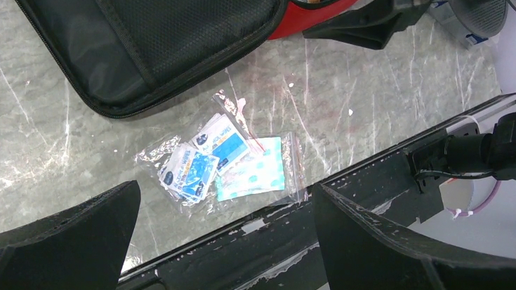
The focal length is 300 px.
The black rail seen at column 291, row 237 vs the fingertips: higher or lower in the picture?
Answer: lower
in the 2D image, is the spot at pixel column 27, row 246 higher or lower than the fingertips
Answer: lower
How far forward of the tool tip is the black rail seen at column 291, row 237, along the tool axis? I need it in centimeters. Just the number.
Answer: 7.9
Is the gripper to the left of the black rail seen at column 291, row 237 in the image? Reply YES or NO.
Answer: YES
